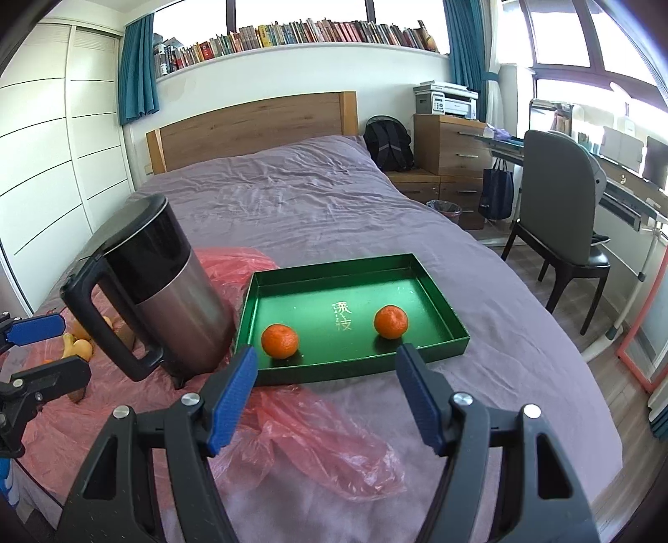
- Need depth of the green tray located at 442,301 from the camera.
- Approximately 35 centimeters
- Let me check the distance from the green tray located at 442,301 to the surface at 244,490.
- Approximately 35 centimeters
- Depth to the surface at 165,369, please.
- Approximately 30 centimeters
- What's the depth of the surface at 302,310 in this frame?
- Approximately 40 centimeters
